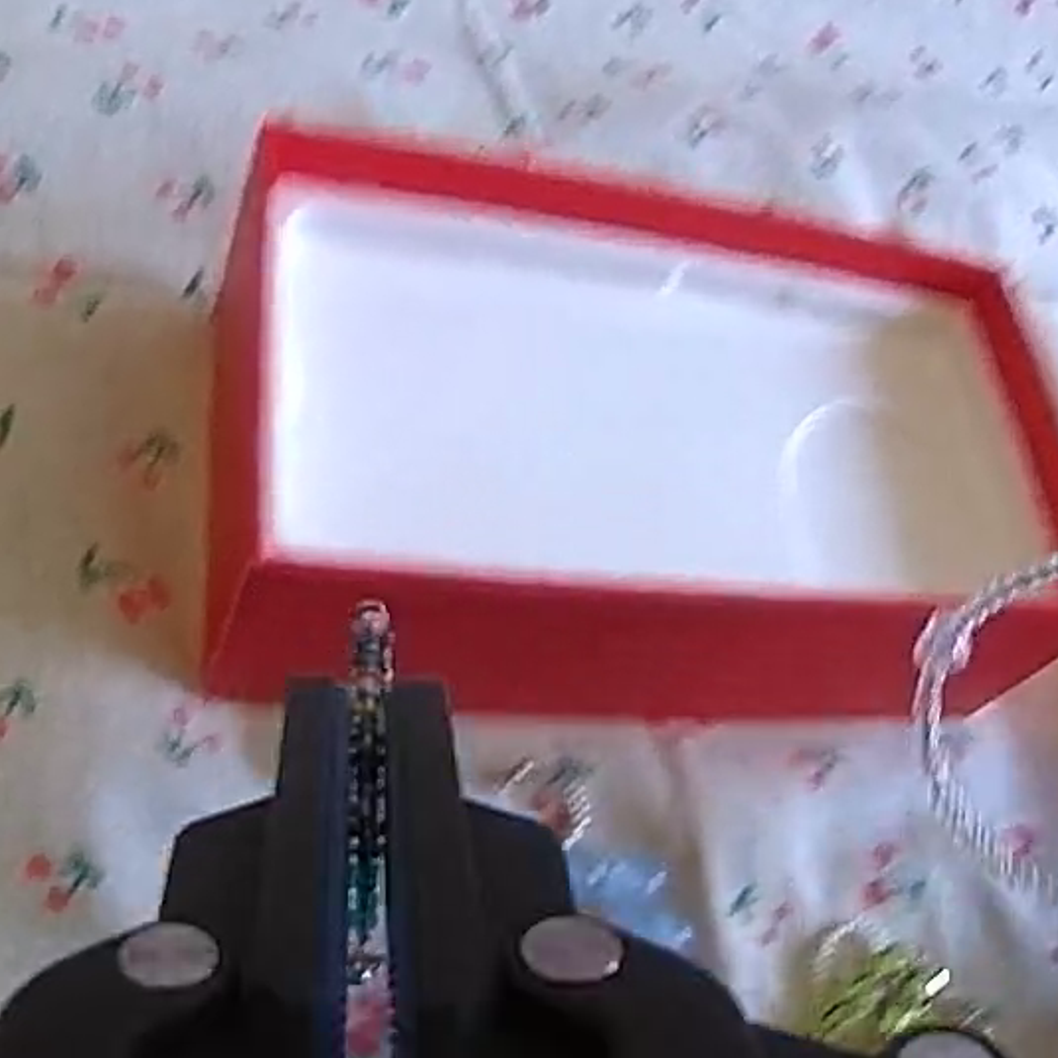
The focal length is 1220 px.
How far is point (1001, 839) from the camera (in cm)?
23.1
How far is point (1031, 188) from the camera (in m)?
0.345
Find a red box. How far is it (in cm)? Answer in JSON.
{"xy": [428, 481], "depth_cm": 20.9}
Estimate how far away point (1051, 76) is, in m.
0.406
